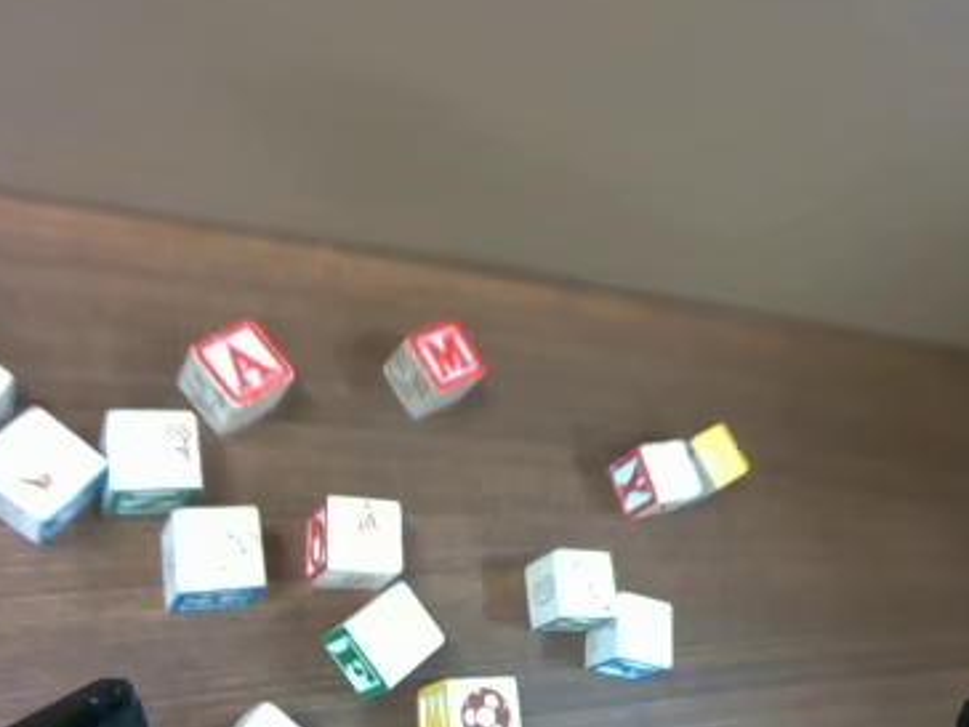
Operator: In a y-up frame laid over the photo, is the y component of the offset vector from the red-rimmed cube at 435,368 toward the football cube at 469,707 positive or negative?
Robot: Negative.
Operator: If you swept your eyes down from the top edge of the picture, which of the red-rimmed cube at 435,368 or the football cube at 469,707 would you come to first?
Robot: The red-rimmed cube.
